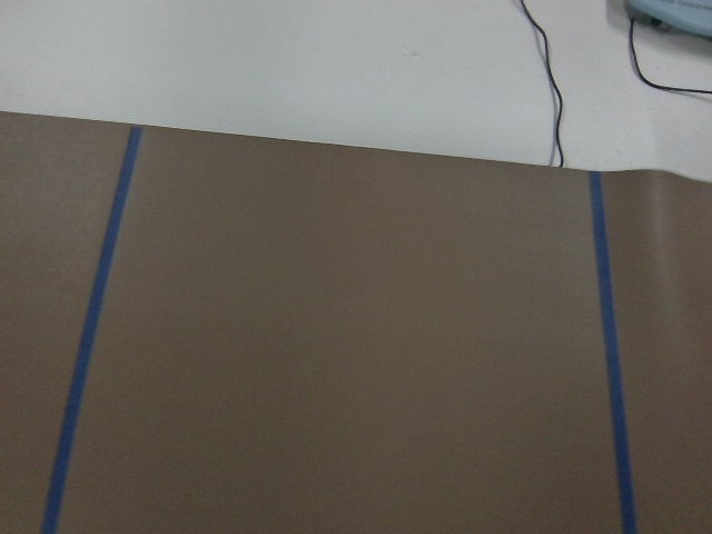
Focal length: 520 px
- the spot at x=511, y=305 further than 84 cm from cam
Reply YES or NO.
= NO.
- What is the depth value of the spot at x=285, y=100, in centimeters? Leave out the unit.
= 55.7
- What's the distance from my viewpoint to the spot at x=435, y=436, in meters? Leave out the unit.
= 0.373
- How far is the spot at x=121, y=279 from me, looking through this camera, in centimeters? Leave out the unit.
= 40.3
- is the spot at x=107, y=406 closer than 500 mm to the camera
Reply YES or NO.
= YES.
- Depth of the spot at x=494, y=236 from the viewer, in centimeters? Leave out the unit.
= 42.1
